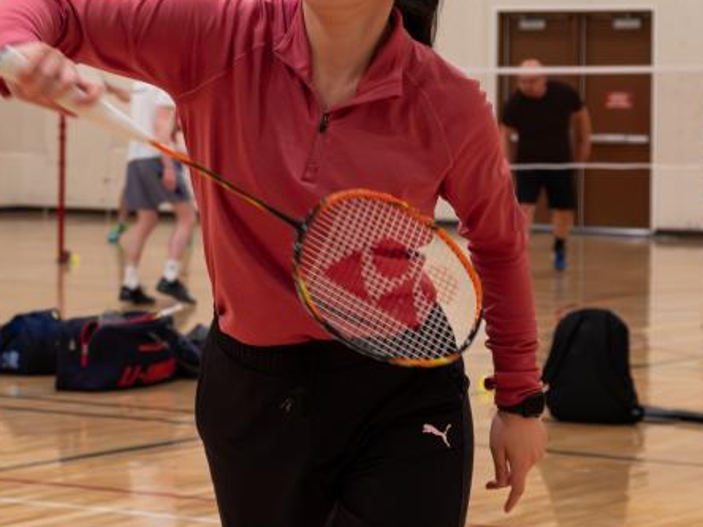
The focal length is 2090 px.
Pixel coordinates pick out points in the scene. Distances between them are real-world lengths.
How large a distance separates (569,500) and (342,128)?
5184 millimetres

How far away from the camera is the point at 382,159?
3.67 meters

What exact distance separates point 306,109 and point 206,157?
20 centimetres

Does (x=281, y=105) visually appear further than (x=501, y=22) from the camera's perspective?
No

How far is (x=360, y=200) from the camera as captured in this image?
3.60m

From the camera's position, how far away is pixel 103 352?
39.0 feet

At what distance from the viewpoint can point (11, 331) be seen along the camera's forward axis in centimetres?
1265

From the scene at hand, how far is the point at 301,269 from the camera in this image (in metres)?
3.57

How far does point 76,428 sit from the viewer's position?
414 inches

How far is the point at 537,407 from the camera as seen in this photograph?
153 inches

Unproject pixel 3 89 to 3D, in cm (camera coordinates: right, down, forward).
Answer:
(-55, -27, 326)

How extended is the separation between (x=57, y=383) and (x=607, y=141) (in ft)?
49.1

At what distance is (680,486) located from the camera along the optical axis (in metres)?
9.03

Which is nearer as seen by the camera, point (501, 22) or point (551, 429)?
point (551, 429)

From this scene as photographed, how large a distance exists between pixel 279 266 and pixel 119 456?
6042 mm

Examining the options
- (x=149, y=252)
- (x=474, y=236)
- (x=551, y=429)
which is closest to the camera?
(x=474, y=236)

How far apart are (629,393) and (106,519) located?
3678mm

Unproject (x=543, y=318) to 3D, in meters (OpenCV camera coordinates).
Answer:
(1.45, 0.42, 15.82)

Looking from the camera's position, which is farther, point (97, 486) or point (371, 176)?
point (97, 486)

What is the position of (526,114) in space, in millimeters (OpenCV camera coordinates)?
(1738, -1482, 20879)

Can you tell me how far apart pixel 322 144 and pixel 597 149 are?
74.1 feet

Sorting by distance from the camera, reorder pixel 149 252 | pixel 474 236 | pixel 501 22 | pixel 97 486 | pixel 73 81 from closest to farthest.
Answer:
pixel 73 81 → pixel 474 236 → pixel 97 486 → pixel 149 252 → pixel 501 22

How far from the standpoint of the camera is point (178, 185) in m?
16.2
